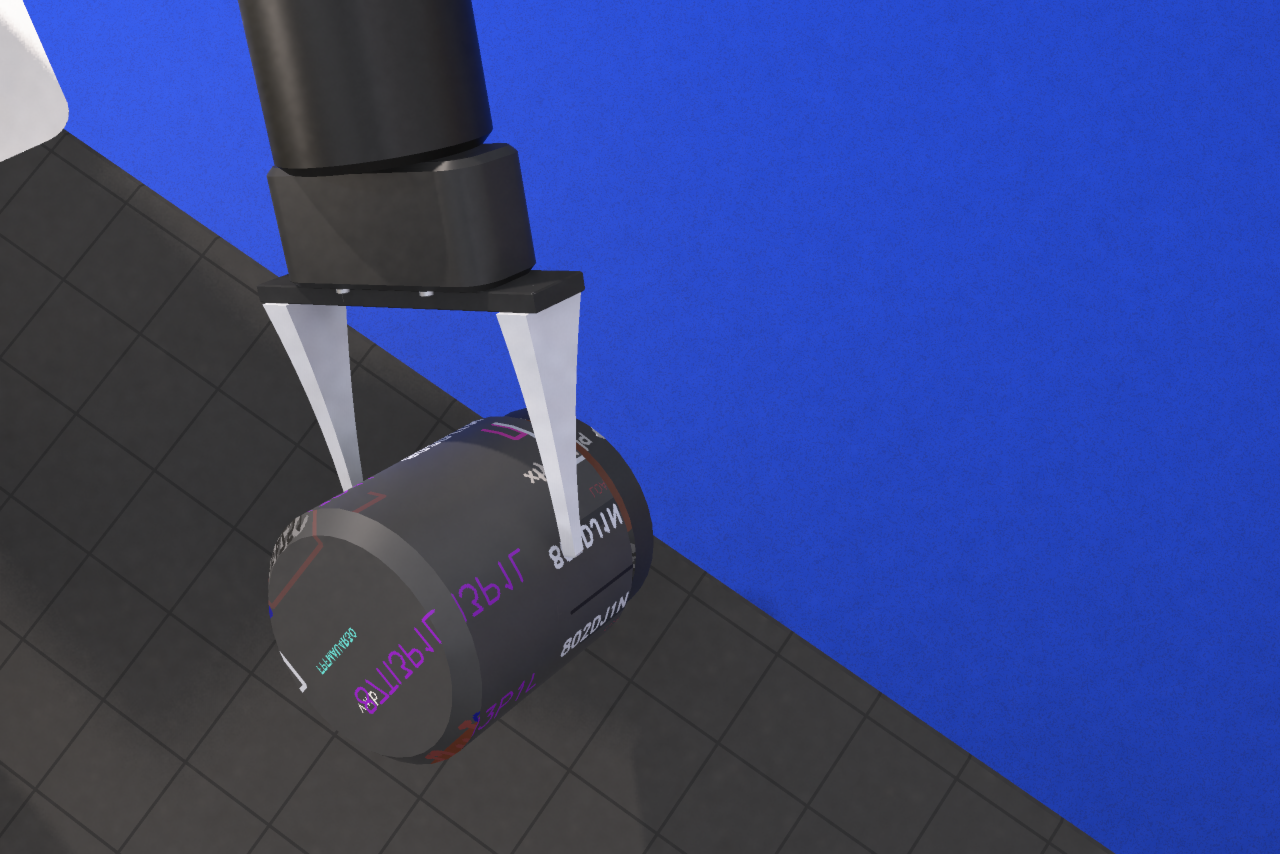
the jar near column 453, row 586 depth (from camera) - 39.9 cm
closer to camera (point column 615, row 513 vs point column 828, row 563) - Point column 615, row 513
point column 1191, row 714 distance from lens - 129.2 cm
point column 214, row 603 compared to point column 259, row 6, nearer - Point column 259, row 6
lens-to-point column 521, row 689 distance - 42.8 cm
